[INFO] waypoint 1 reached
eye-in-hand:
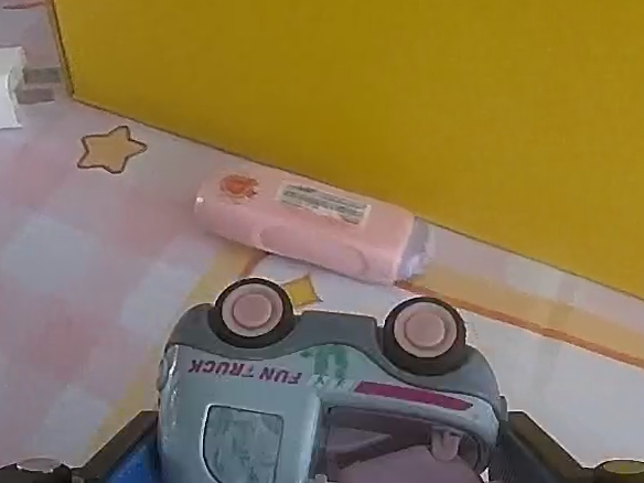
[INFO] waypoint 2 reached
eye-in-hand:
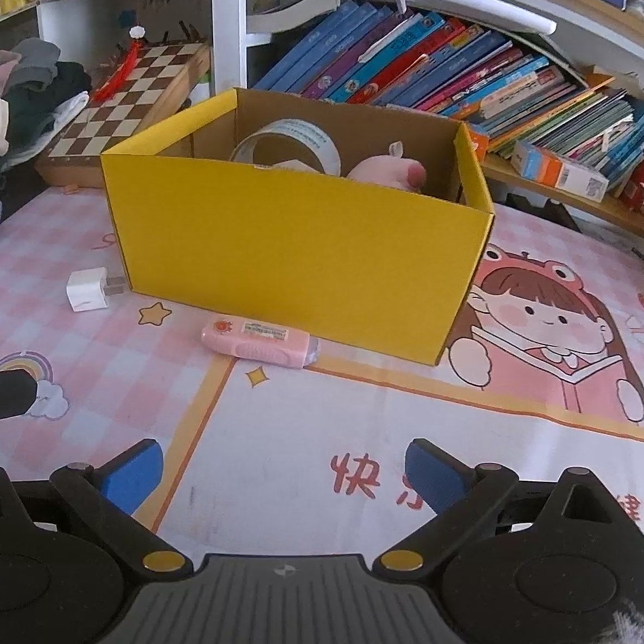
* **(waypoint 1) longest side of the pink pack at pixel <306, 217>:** 7 cm.
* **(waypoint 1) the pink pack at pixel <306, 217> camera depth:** 25 cm.
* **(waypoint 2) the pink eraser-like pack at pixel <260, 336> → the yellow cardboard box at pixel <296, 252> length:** 6 cm.
